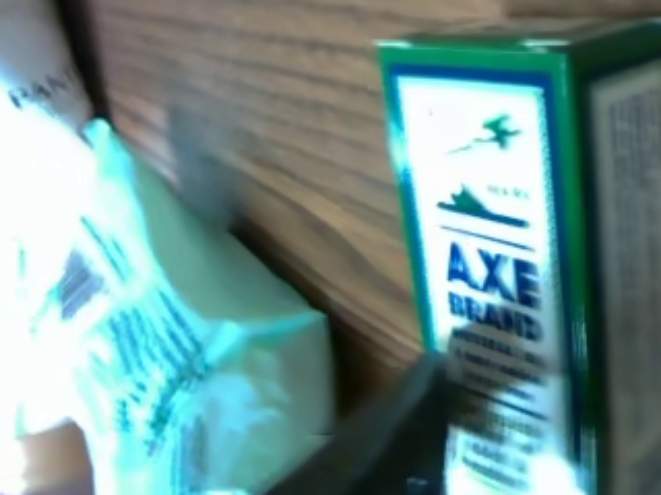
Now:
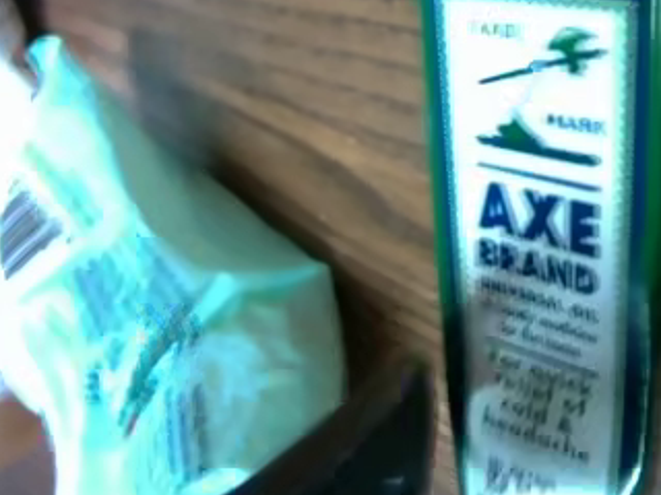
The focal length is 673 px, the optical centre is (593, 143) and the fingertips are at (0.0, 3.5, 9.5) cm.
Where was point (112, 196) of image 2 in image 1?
[142, 257]
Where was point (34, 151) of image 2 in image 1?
[85, 218]
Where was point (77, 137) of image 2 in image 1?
[119, 205]
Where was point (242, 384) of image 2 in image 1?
[236, 419]
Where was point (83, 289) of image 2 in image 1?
[116, 335]
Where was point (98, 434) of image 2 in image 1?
[126, 457]
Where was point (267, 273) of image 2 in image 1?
[268, 321]
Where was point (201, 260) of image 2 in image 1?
[210, 311]
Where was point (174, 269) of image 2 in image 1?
[187, 318]
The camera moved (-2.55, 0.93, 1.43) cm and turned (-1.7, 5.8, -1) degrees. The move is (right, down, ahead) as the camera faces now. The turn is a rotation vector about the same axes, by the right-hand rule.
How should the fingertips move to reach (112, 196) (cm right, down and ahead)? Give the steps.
Match in image 1: (142, 257)
Lens distortion: small
Without the rotation = (142, 257) rotated by (1.7, -5.8, 1) degrees = (36, 236)
Parallax in x = 36 - 112 = -76 px
Pixels from centre = 36 - 593 = -557 px
Depth = (focal length * move right - pixels from centre * move ahead) / parallax = (673 * (-2.55) - (-557) * 1.43) / (-76) = (-1716.15 - (-796.51)) / (-76) = -919.64 / (-76) = 12.1 cm
Right of the camera: about -8.8 cm
Down from the camera: about 1.0 cm
Offset = (right, down, depth) - fingertips = (-8.8, 1.0, 12.1) - (0.0, 3.5, 9.5) = (-8.8, -2.5, 2.6) cm
Between the fingers? no
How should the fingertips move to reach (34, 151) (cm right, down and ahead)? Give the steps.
Match in image 1: (85, 218)
Lens distortion: small
Without the rotation = (85, 218) rotated by (1.7, -5.8, 1) degrees = (-31, 193)
Parallax in x = -31 - 34 = -65 px
Pixels from centre = -31 - 593 = -624 px
Depth = (focal length * move right - pixels from centre * move ahead) / parallax = (673 * (-2.55) - (-624) * 1.43) / (-65) = (-1716.15 - (-892.32)) / (-65) = -823.83 / (-65) = 12.7 cm
Right of the camera: about -10.7 cm
Down from the camera: about 0.1 cm
Offset = (right, down, depth) - fingertips = (-10.7, 0.1, 12.7) - (0.0, 3.5, 9.5) = (-10.7, -3.4, 3.2) cm
Between the fingers? no
